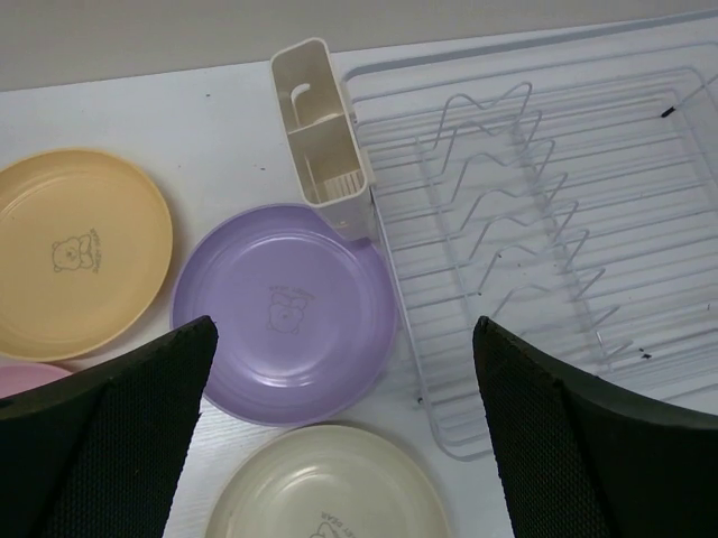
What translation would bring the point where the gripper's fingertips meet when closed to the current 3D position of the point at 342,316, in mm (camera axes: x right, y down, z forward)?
(-9, 24, 262)

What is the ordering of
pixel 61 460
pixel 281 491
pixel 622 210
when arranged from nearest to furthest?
1. pixel 61 460
2. pixel 281 491
3. pixel 622 210

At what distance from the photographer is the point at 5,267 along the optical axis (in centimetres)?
40.2

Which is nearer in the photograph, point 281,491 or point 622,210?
point 281,491

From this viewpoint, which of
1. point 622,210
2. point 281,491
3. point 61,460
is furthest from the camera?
point 622,210

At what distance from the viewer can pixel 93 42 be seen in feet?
1.361

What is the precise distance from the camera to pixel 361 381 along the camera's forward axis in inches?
15.22

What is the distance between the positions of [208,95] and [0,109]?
8.19 inches

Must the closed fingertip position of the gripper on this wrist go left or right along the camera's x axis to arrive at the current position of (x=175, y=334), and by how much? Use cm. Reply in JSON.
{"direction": "left", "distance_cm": 4.5}

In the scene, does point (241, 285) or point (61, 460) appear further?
point (241, 285)

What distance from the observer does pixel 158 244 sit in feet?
1.357

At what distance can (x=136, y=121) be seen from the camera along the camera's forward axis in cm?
45.2

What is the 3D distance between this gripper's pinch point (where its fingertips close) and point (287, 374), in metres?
0.263

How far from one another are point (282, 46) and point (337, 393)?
1.182 ft

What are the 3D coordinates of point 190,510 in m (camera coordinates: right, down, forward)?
(-0.140, 0.198, 0.363)

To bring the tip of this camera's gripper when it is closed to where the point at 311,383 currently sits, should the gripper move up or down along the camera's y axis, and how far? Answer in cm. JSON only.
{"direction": "down", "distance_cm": 8.2}

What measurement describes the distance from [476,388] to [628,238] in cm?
22.9

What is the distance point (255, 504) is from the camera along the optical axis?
366 millimetres

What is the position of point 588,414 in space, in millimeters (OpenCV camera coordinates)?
(38, 23, 72)

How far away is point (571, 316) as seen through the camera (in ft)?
1.405

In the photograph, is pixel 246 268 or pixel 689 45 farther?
pixel 689 45

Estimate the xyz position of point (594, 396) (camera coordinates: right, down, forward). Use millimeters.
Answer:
(44, 23, 81)

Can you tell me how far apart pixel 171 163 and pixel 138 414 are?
399mm

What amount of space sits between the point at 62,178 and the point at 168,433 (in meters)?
0.416

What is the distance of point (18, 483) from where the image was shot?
2.52 inches

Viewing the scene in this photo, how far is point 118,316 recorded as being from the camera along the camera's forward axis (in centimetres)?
39.7

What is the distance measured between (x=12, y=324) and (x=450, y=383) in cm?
39.8
